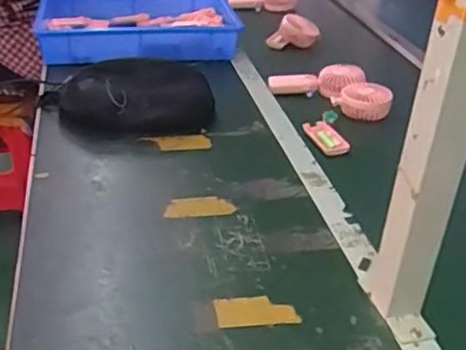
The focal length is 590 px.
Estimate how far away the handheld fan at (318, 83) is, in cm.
115.3
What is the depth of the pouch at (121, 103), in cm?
101.0
